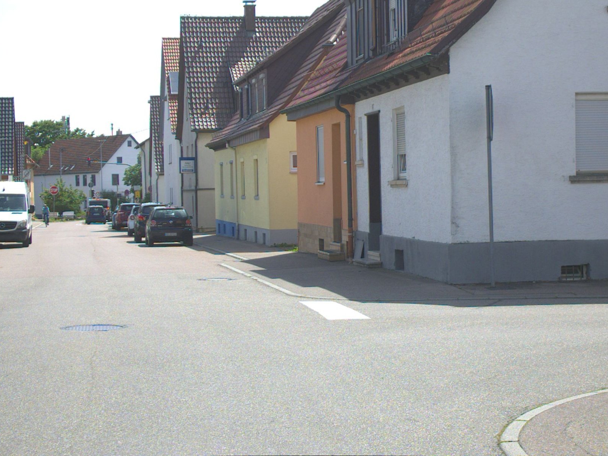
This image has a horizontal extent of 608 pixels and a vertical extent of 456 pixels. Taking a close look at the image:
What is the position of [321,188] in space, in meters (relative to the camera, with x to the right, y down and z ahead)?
(0.46, -1.03, 34.06)

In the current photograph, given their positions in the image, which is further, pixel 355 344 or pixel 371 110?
pixel 371 110

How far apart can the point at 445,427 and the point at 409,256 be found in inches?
634

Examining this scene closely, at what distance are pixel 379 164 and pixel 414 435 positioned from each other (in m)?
19.0

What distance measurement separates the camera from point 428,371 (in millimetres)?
11650

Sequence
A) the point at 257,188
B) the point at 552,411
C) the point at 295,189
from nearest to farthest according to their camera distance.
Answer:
the point at 552,411 < the point at 295,189 < the point at 257,188

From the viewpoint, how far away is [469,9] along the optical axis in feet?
75.4

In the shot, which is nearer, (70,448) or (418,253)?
(70,448)

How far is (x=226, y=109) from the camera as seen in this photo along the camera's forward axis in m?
64.7

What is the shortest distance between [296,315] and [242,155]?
3444 centimetres

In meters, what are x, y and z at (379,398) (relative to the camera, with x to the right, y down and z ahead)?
(0.60, 1.33, 10.21)

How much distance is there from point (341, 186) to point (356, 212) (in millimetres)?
1886

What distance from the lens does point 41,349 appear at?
1337 cm

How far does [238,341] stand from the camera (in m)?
14.0

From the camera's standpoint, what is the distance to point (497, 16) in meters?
21.2

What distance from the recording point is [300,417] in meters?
9.37

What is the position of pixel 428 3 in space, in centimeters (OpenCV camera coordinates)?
(249, -444, 2590)

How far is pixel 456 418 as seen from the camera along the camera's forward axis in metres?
9.47

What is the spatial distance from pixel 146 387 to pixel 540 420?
3.34m

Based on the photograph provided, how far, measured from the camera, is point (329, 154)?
108ft

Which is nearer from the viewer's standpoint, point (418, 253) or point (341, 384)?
point (341, 384)

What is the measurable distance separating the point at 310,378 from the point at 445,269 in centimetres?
1134

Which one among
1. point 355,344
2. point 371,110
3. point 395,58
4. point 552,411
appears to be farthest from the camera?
point 371,110
